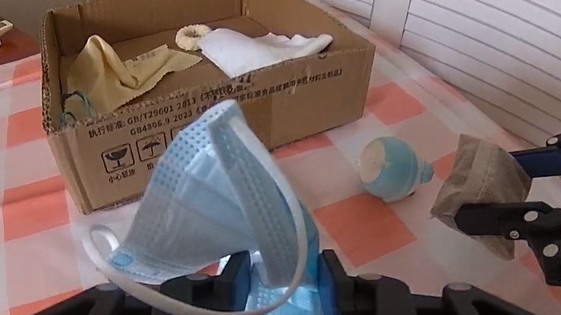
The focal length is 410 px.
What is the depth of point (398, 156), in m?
0.278
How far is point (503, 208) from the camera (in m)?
0.187
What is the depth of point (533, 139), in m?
0.478
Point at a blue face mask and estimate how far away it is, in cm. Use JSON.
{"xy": [213, 210], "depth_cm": 12.8}
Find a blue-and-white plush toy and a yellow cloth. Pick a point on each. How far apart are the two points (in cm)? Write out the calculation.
Blue-and-white plush toy: at (393, 171), depth ≈ 27.7 cm
Yellow cloth: at (119, 66), depth ≈ 35.4 cm
Offset across the image ≈ 24.7 cm
Depth offset = 35.4 − 27.7 = 7.7 cm
Distance = √(offset across the image² + depth offset²) = √(24.7² + 7.7²) = 25.9 cm
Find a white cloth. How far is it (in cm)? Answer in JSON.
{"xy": [257, 47], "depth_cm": 39.0}
